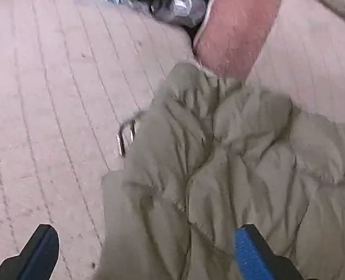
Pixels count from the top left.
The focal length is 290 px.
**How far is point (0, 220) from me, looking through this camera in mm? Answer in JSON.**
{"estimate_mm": 203}

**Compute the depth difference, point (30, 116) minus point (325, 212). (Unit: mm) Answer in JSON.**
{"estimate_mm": 75}

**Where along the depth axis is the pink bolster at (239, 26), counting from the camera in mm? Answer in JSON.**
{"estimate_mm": 484}

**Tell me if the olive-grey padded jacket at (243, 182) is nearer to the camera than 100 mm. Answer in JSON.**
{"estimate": false}

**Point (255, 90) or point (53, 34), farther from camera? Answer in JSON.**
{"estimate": "point (53, 34)"}

